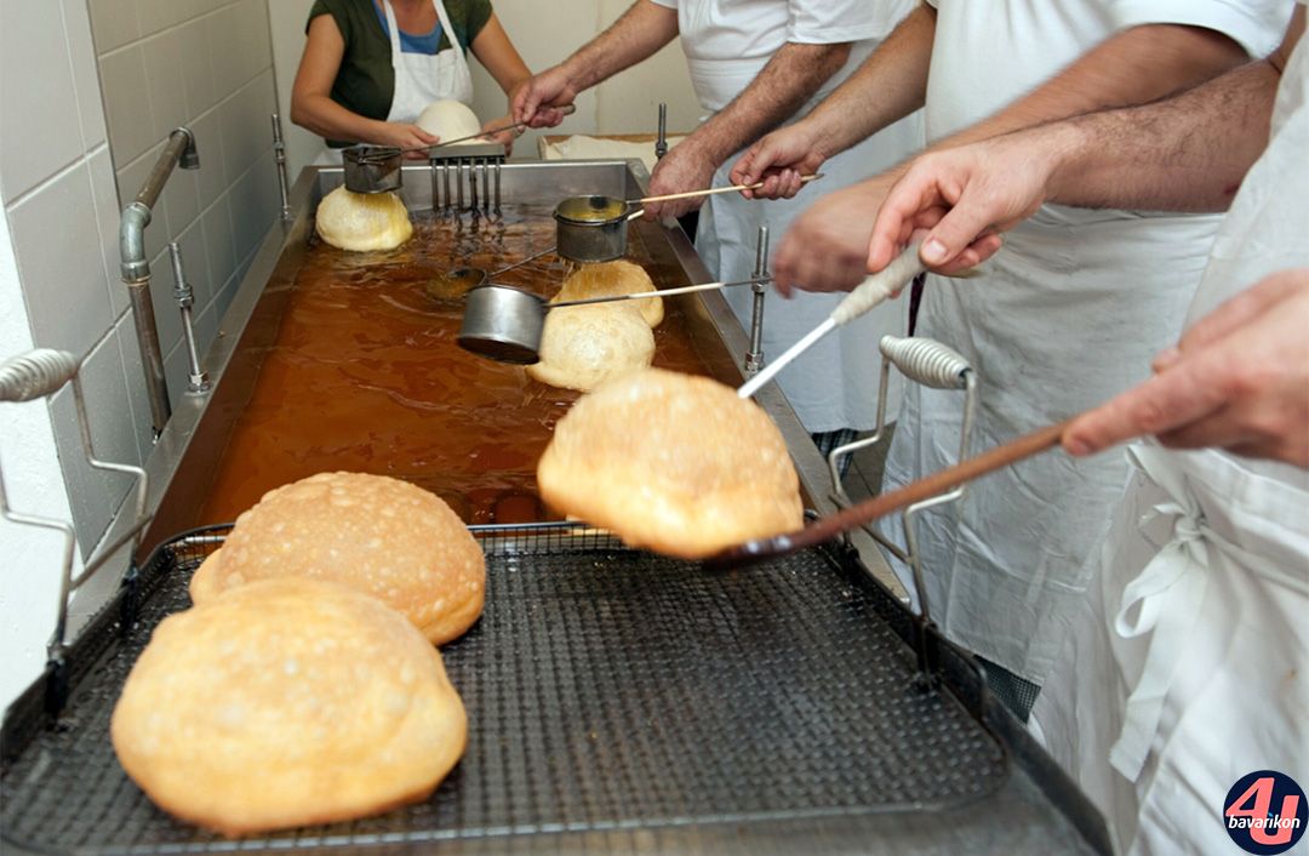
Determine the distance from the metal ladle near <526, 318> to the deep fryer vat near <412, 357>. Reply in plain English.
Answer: It comes to 0.37 m.
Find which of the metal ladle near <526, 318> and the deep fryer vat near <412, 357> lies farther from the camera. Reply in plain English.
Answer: The deep fryer vat is farther.
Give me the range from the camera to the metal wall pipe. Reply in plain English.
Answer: About 1.45 m from the camera.
